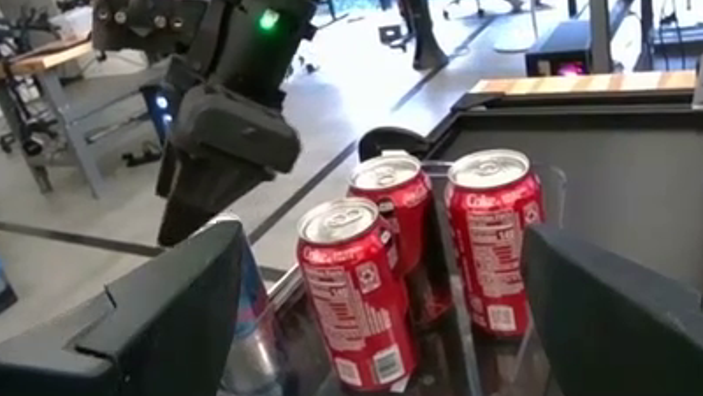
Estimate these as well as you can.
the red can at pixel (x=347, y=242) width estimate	0.058 meters
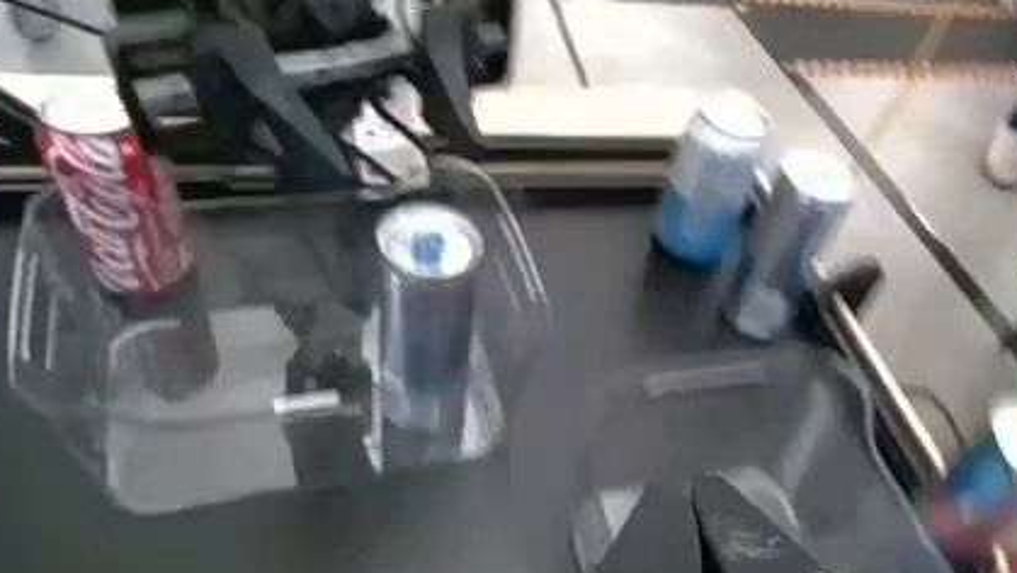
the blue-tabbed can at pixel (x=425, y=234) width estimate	0.048 meters
